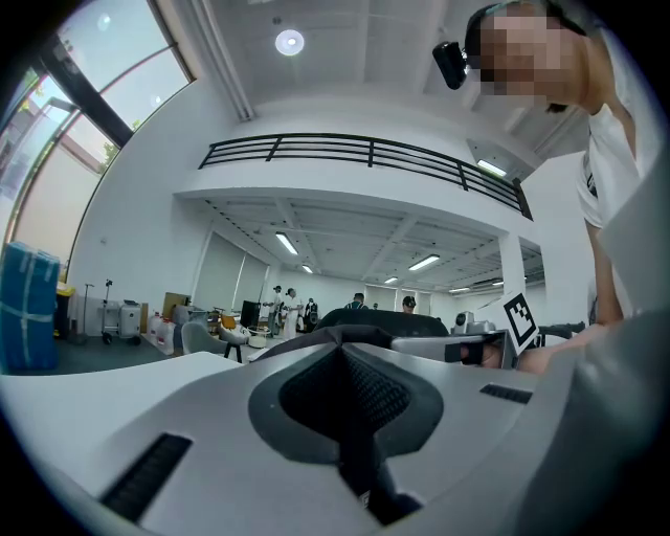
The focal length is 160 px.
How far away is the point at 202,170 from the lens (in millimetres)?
1854

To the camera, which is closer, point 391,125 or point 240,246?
point 391,125

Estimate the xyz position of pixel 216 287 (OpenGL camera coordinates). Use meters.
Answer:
(-2.898, -0.507, -3.306)

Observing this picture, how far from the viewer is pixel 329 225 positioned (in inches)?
115.79

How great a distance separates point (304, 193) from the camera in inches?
67.99

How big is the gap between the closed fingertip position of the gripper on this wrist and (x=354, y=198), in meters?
1.803

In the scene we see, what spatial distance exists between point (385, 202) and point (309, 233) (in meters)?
2.110

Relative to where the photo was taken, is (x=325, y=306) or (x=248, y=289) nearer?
(x=248, y=289)

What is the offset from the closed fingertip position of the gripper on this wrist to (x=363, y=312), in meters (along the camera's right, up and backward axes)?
(0.066, -0.067, -0.292)

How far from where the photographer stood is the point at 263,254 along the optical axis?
523.0 centimetres

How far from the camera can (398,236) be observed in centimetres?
257.7

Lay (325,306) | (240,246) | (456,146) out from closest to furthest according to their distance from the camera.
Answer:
(456,146), (240,246), (325,306)

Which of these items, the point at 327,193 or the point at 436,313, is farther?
the point at 436,313

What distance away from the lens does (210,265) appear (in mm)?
3053

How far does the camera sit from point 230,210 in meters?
2.812

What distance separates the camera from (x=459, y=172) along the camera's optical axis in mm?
1921

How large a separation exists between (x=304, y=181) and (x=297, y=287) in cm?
489.2

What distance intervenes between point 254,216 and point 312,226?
1200mm

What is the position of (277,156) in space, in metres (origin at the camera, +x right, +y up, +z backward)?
(-0.858, 1.648, -2.011)

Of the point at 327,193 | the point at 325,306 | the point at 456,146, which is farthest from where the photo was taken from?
the point at 325,306

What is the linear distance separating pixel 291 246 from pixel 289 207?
119.6cm

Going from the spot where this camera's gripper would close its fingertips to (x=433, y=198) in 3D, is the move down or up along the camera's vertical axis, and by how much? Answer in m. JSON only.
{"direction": "up", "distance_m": 0.850}

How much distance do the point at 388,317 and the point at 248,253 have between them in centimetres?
500.2

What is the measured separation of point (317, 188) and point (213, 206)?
2.584 metres

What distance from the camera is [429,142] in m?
2.205

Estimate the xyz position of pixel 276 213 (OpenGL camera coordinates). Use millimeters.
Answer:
(-1070, 981, -2717)

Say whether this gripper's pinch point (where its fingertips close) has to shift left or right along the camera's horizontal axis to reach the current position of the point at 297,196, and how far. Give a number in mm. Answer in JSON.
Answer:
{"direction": "left", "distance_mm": 463}
